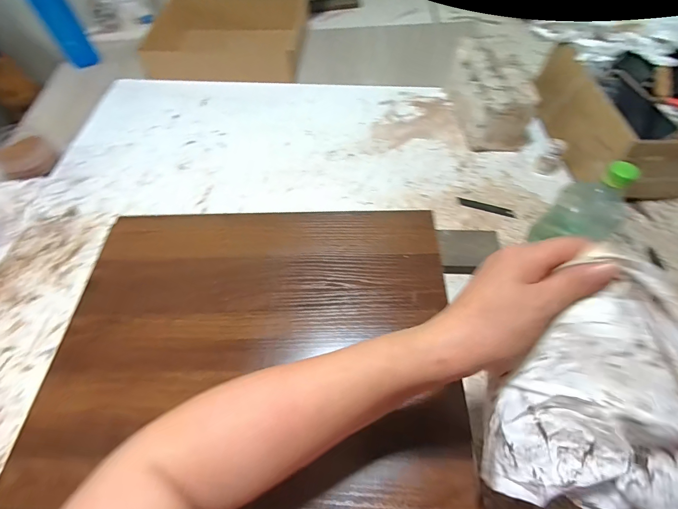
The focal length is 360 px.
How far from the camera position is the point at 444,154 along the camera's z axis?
0.71m

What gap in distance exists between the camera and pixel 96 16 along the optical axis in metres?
1.04

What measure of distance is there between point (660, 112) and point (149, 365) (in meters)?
0.84

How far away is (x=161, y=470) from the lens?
0.21 meters

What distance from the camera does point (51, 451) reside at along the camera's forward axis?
0.34 meters

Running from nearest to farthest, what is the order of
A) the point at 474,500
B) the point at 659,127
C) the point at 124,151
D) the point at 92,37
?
1. the point at 474,500
2. the point at 659,127
3. the point at 124,151
4. the point at 92,37

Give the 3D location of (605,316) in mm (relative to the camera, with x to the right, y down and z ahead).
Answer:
(167, 39, 227)

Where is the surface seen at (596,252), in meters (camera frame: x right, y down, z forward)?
(0.159, -0.001, 0.223)

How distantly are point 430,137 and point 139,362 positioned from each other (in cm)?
64.7

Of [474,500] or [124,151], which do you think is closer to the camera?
[474,500]

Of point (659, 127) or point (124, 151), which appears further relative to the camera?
point (124, 151)

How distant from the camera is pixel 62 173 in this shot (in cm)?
73.0

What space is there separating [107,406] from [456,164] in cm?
65.6

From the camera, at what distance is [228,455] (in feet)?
0.71

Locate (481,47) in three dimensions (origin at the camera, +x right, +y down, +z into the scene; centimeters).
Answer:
(28.3, -41.2, 71.6)

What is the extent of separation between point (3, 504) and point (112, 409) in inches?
4.23

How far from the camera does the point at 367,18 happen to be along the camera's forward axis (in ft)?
3.42

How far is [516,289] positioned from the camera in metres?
0.22

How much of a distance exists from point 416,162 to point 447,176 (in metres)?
0.07

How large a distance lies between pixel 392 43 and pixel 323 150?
454 mm

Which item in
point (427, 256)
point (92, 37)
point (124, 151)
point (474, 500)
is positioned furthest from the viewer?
point (92, 37)

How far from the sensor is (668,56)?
596mm
